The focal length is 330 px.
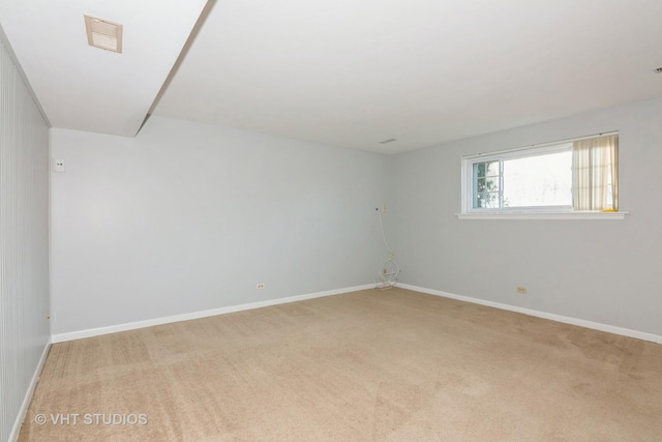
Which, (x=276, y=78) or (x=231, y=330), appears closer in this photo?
(x=276, y=78)

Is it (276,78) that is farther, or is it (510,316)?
(510,316)

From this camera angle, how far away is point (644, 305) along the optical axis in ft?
11.4

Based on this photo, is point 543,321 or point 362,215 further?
point 362,215

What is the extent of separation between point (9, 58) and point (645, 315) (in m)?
5.72

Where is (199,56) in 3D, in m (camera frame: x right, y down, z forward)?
(-1.01, -1.25, 2.54)

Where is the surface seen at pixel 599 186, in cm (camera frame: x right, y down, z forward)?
(309, -39, 384)

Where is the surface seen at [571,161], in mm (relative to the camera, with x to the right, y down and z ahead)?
(2973, -729, 4121)

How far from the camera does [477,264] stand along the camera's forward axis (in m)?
4.96

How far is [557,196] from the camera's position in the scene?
4.26m

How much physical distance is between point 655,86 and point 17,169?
5.24 metres

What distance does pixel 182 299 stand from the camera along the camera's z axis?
13.6 ft

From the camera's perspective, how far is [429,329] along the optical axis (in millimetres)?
3771

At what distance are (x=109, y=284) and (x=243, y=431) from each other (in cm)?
265

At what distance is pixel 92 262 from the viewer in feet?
11.9

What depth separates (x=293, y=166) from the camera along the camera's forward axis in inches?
202

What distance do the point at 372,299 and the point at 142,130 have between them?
3.89 m

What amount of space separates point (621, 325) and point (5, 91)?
5.61m

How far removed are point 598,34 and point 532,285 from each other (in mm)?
3074

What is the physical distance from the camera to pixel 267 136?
4.85m

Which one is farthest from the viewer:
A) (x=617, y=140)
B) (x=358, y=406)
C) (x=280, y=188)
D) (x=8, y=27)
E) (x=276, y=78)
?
(x=280, y=188)

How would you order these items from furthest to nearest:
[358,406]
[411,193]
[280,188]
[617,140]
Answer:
[411,193] → [280,188] → [617,140] → [358,406]

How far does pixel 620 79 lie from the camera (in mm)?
2963
